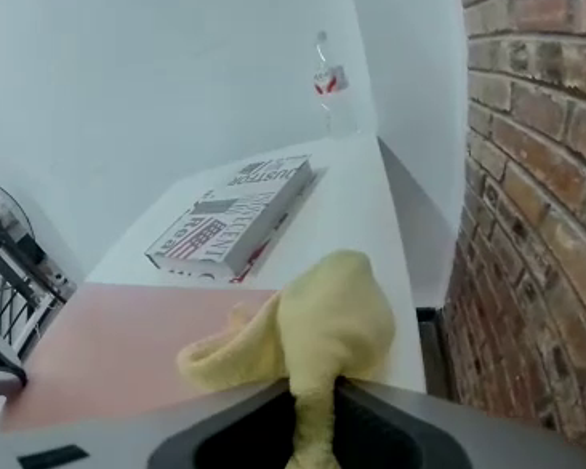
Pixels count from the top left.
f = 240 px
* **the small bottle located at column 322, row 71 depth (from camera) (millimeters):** 446
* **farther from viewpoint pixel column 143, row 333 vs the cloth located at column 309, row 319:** pixel column 143, row 333
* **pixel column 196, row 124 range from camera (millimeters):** 694
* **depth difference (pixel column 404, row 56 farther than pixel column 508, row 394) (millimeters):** 126
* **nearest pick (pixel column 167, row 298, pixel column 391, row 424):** pixel column 391, row 424
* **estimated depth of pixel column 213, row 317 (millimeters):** 152
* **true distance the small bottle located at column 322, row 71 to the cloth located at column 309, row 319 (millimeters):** 506
